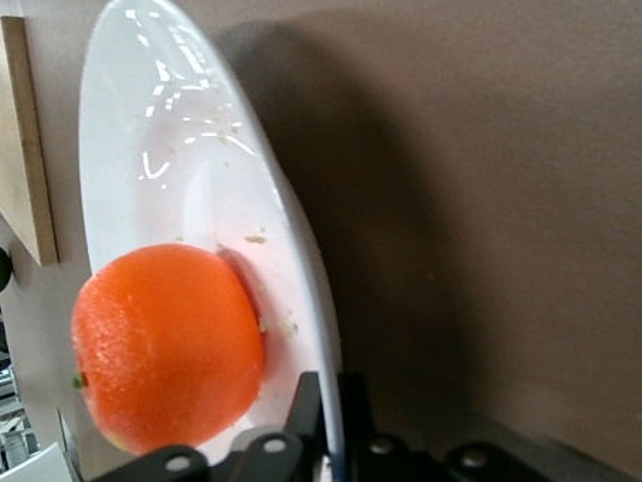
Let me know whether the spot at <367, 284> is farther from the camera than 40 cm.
No

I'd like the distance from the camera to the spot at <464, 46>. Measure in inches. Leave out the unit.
4.6

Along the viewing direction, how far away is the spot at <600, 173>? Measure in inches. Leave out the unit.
3.8

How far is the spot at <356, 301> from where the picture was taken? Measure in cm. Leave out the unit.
16.8

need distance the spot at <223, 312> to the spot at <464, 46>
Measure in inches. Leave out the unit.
4.8

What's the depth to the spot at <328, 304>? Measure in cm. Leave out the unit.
14.1

